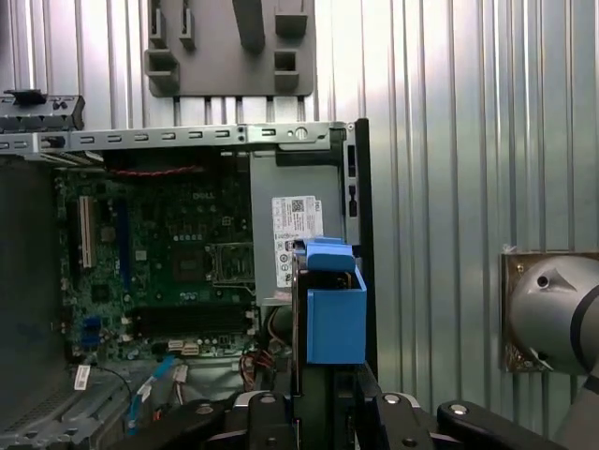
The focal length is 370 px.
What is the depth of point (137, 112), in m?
0.471
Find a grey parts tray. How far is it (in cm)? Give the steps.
Location: (211, 47)
Endpoints: (149, 48), (314, 48)
Span in the image = 314 - 149 = 165 px
True span ≈ 20.7 cm
Distance from the camera = focal length · true span / span in the image = 370 · 20.7 / 165 = 46.4 cm
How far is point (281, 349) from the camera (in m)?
0.448
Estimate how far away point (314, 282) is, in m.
0.132
